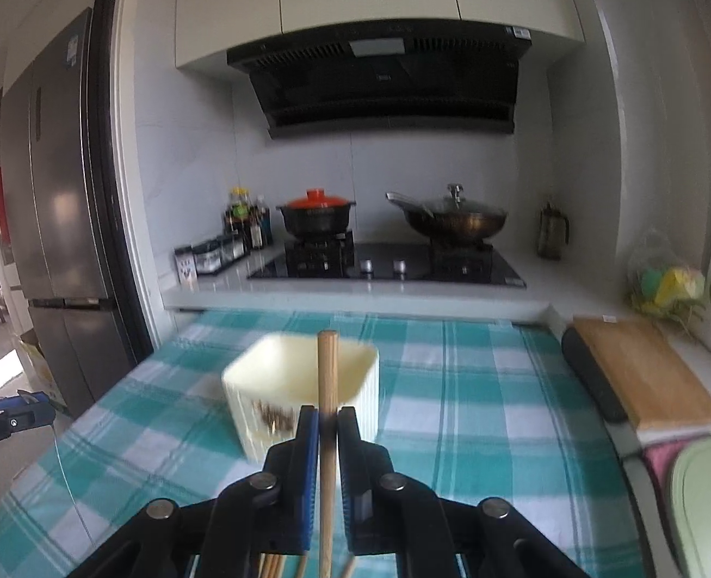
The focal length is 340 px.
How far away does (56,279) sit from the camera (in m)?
0.888

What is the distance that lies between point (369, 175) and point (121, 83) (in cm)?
91.0

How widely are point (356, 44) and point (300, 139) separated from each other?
49.8 centimetres

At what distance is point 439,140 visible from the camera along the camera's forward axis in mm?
1127

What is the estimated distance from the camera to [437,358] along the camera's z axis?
59.1cm

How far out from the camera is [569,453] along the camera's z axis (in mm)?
345

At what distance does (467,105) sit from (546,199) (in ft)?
1.515

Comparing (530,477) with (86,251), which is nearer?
(530,477)

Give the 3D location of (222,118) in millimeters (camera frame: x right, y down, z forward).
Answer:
(-500, -690, 1124)

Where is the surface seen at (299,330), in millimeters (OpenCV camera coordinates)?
(-121, 89, 711)

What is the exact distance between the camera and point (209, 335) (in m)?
0.715

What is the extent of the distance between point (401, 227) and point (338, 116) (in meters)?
0.477

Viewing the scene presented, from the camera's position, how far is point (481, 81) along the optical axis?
2.862ft

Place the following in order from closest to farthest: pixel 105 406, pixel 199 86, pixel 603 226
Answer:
pixel 105 406, pixel 603 226, pixel 199 86

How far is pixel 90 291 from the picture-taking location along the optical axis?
0.856 m

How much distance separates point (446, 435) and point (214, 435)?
329 millimetres

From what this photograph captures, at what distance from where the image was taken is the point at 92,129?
25.10 inches

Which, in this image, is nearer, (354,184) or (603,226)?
(603,226)

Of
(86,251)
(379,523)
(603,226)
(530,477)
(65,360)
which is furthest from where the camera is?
(65,360)

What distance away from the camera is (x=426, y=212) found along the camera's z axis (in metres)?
0.822

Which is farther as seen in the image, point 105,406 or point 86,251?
point 86,251

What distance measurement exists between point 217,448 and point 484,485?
35.3 centimetres

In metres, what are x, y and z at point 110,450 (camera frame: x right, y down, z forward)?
(-0.366, 0.234, 0.357)
